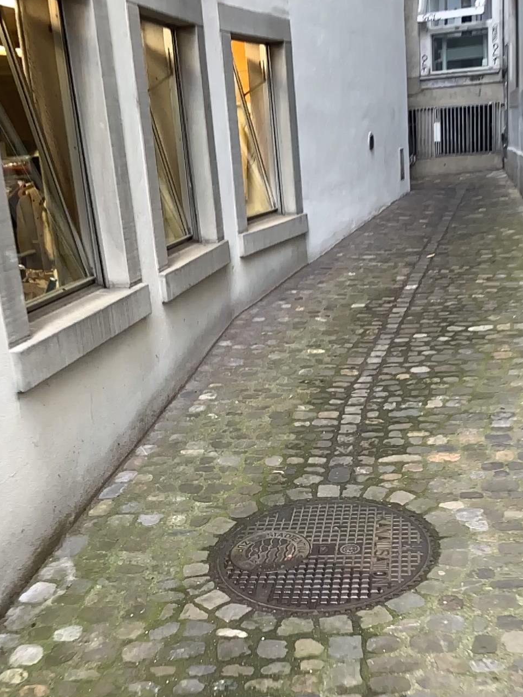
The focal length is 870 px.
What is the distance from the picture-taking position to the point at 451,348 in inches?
179

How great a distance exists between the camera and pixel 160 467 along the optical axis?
3559 millimetres

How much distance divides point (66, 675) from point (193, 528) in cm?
80

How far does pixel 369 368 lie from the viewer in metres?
4.40

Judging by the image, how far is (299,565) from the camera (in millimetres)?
2755

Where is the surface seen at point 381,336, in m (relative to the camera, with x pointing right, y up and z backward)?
(0.68, 0.07, -4.88)

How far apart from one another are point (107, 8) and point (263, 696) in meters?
2.83

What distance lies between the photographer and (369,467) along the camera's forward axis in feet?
11.1

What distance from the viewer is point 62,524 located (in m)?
3.12

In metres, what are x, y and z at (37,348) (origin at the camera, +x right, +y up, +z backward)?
(-0.75, 0.00, -2.97)

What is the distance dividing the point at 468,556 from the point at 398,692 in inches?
26.4

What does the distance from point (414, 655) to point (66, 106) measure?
256cm

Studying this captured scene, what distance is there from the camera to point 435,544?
9.12 feet

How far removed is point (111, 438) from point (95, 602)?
1015 mm

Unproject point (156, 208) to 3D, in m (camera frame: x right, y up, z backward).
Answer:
(-0.48, 0.65, -4.11)

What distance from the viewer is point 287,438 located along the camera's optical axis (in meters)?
3.71

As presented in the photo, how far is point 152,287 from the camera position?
3957 millimetres
